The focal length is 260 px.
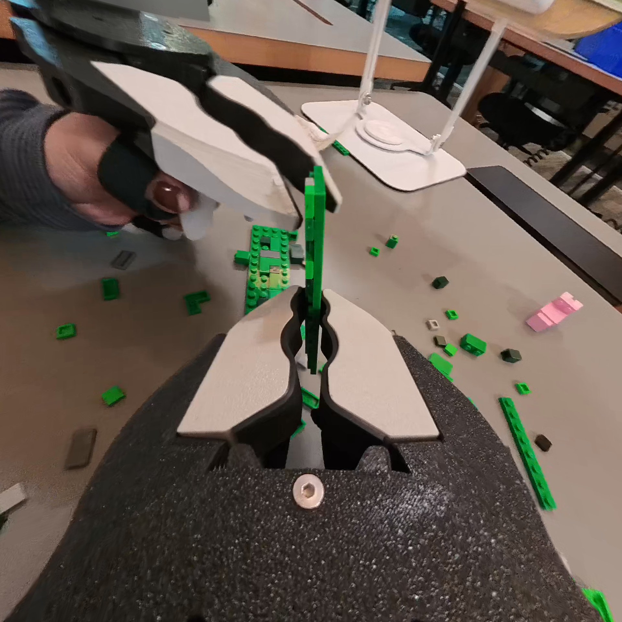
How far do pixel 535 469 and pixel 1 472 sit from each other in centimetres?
28.3

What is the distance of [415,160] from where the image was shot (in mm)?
365

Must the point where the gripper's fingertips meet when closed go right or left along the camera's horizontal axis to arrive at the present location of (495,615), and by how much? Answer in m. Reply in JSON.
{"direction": "right", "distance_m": 0.026}

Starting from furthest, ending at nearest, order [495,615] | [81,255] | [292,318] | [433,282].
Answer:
[433,282] > [81,255] > [292,318] > [495,615]

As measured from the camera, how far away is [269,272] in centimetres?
20.3

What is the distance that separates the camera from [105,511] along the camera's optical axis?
5.0 centimetres

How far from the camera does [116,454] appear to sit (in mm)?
59

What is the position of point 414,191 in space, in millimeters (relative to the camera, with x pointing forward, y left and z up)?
(327, -130, 150)

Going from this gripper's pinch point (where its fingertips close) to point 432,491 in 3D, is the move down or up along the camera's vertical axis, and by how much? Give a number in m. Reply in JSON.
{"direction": "down", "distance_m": 0.044}

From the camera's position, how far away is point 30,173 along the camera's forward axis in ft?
0.44

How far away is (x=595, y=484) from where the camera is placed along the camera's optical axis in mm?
169

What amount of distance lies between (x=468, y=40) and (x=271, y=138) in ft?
6.92

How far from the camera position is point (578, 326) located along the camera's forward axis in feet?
0.82

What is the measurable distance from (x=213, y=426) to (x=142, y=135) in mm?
99

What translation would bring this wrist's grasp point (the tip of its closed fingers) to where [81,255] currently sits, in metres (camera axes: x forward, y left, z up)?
(0.042, 0.163, 0.030)

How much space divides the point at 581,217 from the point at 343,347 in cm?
50.5

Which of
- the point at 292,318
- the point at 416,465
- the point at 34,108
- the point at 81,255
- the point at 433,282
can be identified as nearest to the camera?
the point at 416,465

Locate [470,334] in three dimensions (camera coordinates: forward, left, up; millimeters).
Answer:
(206, -126, -19)

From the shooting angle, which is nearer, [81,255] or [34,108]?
[34,108]

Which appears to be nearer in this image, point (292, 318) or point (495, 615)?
point (495, 615)

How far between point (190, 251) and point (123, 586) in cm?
20.1

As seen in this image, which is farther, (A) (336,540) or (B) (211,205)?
(B) (211,205)

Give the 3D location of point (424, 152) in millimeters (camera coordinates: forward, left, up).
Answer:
(375, -164, 228)

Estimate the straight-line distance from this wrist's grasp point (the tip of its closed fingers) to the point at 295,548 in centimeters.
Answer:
11.2

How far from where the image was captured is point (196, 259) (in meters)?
0.20

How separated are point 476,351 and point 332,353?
0.530 ft

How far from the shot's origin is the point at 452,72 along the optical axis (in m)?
1.76
